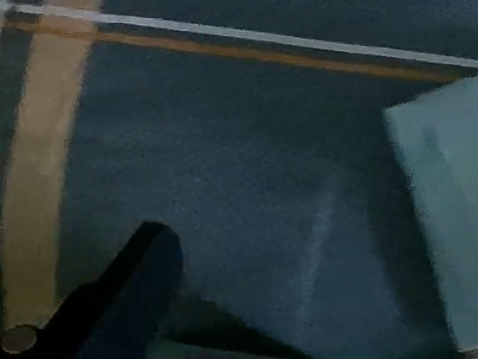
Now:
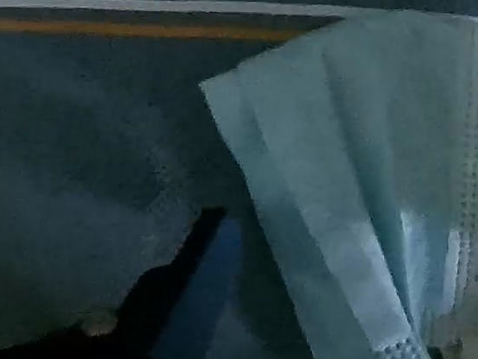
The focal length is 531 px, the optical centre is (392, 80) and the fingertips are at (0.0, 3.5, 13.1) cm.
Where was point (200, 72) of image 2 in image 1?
[372, 101]
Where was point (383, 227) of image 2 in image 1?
out of view
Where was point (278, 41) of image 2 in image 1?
[441, 82]
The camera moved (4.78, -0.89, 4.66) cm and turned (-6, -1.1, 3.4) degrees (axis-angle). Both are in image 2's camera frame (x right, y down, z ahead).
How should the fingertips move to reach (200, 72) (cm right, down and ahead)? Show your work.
In image 1: (372, 101)
Lens distortion: small
Without the rotation = (372, 101) rotated by (6, 1.1, -3.4) degrees = (382, 46)
Disparity in x = 382 − 200 = 182 px
Pixels from centre = 382 − 392 = -10 px
Depth = (focal length × move right − pixels from centre × move ahead) / disparity = (531 × 4.78 − (-10) × 4.66) / 182 = (2538.18 − (-46.6)) / 182 = 2584.78 / 182 = 14.2 cm
Right of the camera ≈ -5.4 cm
Down from the camera ≈ -0.2 cm
Offset = (right, down, depth) − fingertips = (-5.4, -0.2, 14.2) − (0.0, 3.5, 13.1) = (-5.4, -3.7, 1.1) cm
Between the fingers? no
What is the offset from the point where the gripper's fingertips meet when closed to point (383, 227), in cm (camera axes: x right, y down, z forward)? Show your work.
In image 1: out of view, so can't triangulate
Estimated depth ≈ 12.0 cm
Right of the camera = (x − centre x) × depth / focal length = (383 − 392) × 12.0 / 531 = -0.2 cm
Down from the camera = (y − centre y) × depth / focal length = (227 − 80) × 12.0 / 531 = 3.3 cm
Offset = (right, down, depth) − fingertips = (-0.2, 3.3, 12.0) − (0.0, 3.5, 13.1) = (-0.2, -0.2, -1.1) cm
Between the fingers? yes
